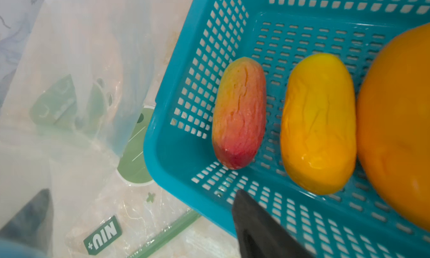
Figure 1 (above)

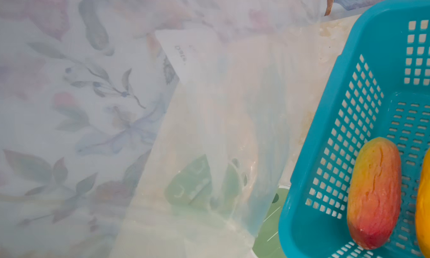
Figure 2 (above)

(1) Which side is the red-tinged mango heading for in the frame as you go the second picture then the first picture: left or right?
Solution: left
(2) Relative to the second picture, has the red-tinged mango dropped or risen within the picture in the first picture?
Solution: risen
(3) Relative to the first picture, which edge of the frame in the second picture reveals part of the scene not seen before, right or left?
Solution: left
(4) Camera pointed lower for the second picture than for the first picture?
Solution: no
